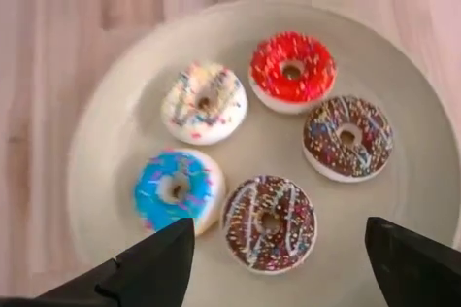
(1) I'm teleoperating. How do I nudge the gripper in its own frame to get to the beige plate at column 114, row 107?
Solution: 3.5 inches left, then 1.2 inches up, then 3.2 inches forward
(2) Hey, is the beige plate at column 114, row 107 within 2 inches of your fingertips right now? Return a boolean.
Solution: false
